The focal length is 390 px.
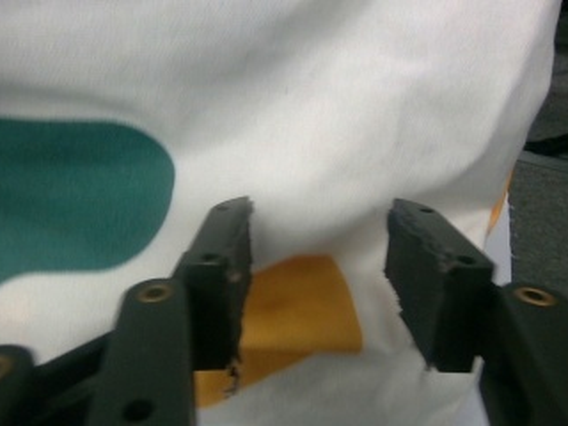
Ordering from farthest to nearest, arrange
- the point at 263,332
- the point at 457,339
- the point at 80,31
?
the point at 263,332, the point at 80,31, the point at 457,339

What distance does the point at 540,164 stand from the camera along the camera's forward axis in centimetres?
116.5

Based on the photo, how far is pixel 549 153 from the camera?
1.168 meters

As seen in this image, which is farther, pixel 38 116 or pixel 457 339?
pixel 38 116

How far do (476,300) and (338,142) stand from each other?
0.269 feet

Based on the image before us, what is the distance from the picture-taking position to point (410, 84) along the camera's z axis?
141mm

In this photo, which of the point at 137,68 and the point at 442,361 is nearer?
the point at 442,361

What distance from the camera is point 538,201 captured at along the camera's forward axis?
1080mm

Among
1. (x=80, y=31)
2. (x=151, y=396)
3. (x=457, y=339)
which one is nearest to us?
(x=151, y=396)

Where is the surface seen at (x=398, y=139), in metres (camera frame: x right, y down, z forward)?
(0.042, -0.027, 0.142)

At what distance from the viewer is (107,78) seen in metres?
0.133

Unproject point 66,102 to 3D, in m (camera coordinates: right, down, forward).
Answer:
(-0.078, -0.040, 0.136)

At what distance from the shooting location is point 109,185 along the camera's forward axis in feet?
0.480

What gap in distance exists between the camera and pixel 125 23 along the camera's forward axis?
127mm

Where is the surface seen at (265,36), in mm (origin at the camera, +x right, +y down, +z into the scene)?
(-6, -61, 132)

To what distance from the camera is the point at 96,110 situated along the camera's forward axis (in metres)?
0.138

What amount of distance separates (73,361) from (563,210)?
1.282 m

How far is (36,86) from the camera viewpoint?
13.3cm

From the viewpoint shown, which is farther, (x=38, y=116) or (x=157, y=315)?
(x=38, y=116)

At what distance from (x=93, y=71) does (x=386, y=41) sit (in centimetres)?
10.4

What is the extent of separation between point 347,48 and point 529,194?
117.6cm

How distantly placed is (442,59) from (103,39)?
11.9 centimetres
